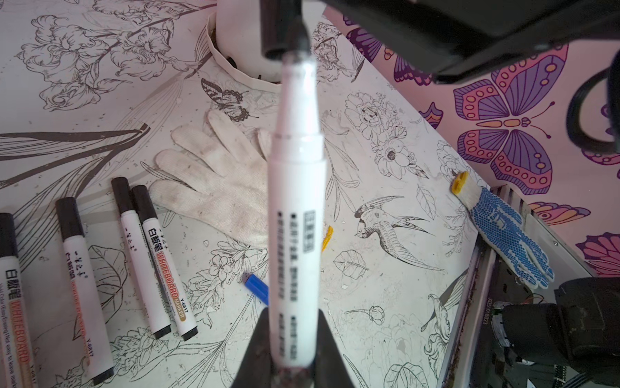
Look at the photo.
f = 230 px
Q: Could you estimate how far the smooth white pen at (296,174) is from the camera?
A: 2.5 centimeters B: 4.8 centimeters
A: B
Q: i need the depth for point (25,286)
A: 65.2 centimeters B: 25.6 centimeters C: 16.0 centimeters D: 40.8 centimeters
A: C
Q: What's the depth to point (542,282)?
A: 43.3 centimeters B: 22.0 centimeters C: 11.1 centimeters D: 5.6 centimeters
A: A
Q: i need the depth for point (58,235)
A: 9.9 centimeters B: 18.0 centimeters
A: B
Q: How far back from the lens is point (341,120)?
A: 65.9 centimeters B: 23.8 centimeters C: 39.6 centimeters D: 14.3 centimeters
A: C
